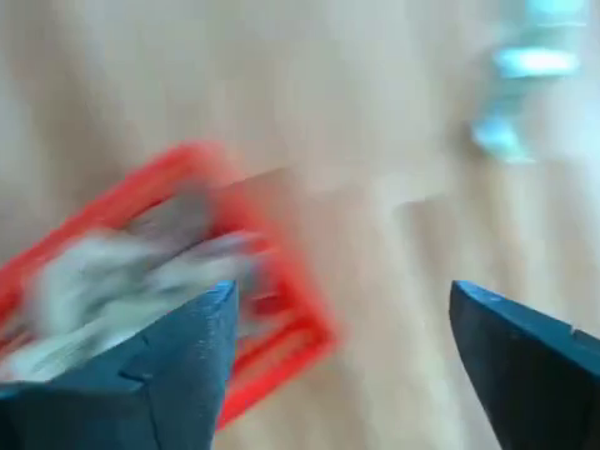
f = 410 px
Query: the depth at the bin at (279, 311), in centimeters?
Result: about 22.5 centimeters
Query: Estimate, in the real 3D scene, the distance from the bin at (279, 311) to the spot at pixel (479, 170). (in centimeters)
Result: about 14.4 centimeters
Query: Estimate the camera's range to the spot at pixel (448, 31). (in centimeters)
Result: about 22.3 centimeters
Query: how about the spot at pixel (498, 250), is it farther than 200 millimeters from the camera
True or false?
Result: true
